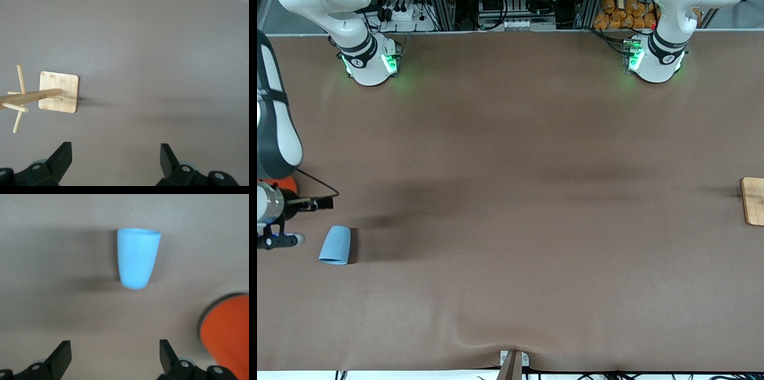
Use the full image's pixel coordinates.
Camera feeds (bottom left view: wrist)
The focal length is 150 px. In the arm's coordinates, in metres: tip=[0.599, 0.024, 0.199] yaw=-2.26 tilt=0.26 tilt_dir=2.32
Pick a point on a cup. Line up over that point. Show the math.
Cup: pixel (137, 258)
Where the gripper would land: (122, 282)
Error right in the picture ≈ 0.029 m
Error up in the picture ≈ 0.069 m
Picture right, in the arm's axes = (cos(yaw), sin(yaw)) = (cos(-2.26), sin(-2.26)) = (-0.636, -0.772)
Picture up, in the arm's axes = (-sin(yaw), cos(yaw)) = (0.772, -0.636)
Move = error right * picture right + error up * picture up = 0.029 * (-0.636, -0.772) + 0.069 * (0.772, -0.636) = (0.035, -0.066) m
Goal = tip + move = (0.599, 0.024) + (0.035, -0.066) = (0.634, -0.042) m
Distance to move = sqrt(0.035^2 + (-0.066)^2) = 0.075 m
Lined up before the move (within 0.02 m)? 0.075 >= 0.02, so no
